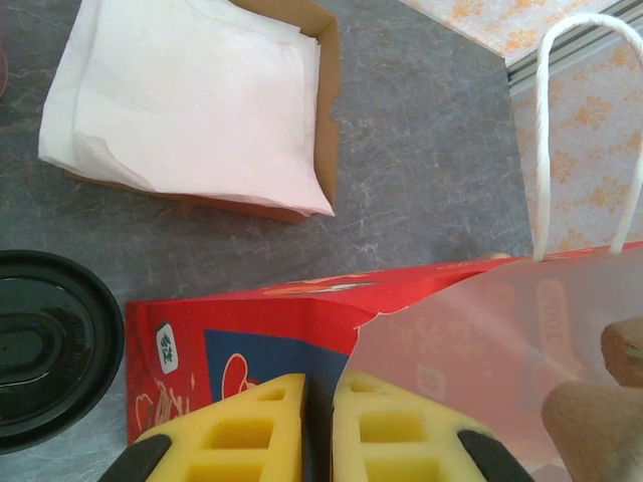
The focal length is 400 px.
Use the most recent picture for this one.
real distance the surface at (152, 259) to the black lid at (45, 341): 15.0 centimeters.
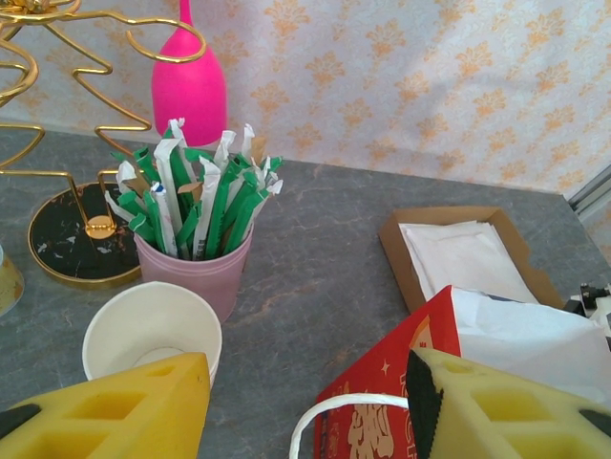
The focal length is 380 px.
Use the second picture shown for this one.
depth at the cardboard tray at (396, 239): 54.9 centimeters.
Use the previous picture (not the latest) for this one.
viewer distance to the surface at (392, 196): 48.4 centimeters.
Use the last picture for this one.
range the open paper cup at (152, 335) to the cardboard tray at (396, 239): 36.0 centimeters.
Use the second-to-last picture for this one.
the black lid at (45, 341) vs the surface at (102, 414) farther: The surface at (102, 414).
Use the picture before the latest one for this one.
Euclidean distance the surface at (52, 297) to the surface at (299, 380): 15.1 centimeters.
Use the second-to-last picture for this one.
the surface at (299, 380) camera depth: 8.3 centimeters.
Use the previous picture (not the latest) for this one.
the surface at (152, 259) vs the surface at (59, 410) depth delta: 14.5 centimeters.
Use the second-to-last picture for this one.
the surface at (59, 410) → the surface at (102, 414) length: 12.5 centimeters.
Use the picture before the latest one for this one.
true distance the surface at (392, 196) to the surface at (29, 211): 36.3 centimeters.
